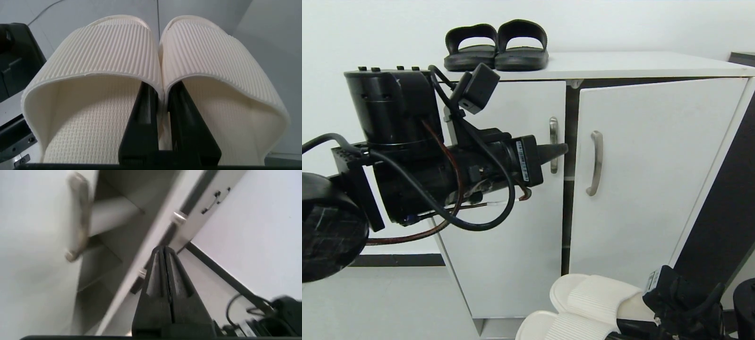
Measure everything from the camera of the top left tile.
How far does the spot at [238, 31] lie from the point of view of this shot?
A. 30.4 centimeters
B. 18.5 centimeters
A

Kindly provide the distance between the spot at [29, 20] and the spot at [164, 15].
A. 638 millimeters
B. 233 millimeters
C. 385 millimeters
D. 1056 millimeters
D

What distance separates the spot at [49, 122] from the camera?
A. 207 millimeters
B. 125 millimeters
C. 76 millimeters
B

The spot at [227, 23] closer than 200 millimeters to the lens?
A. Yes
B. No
B

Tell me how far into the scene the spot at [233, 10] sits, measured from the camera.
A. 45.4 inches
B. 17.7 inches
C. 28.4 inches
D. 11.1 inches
D

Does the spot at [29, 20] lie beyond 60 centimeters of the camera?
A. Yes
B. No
A

